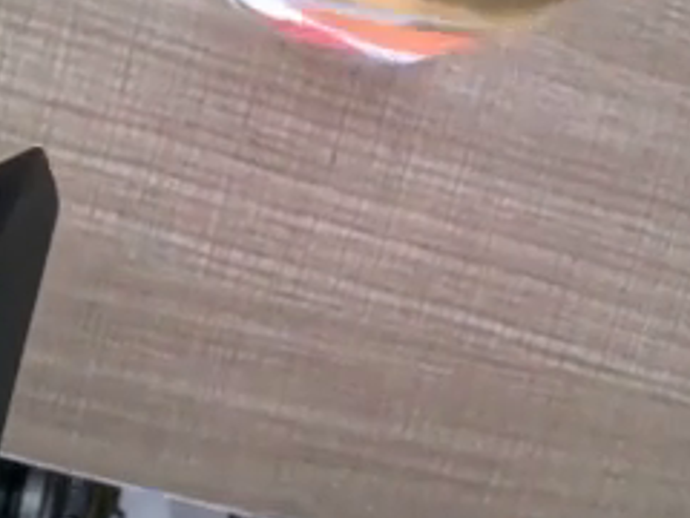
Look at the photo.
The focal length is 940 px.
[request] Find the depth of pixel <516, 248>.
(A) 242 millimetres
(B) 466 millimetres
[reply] A
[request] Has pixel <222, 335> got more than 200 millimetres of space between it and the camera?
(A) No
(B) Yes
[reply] B
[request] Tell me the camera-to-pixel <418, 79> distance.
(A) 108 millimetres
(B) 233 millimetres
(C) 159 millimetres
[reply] B
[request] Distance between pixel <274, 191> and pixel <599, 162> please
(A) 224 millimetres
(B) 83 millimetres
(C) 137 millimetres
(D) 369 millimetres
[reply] B
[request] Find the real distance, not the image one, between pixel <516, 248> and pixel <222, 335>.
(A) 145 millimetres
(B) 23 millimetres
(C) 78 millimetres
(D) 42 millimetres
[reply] C
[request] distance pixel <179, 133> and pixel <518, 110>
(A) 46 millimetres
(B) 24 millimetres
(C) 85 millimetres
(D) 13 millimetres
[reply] C
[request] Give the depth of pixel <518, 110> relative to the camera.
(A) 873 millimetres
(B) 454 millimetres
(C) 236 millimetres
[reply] C
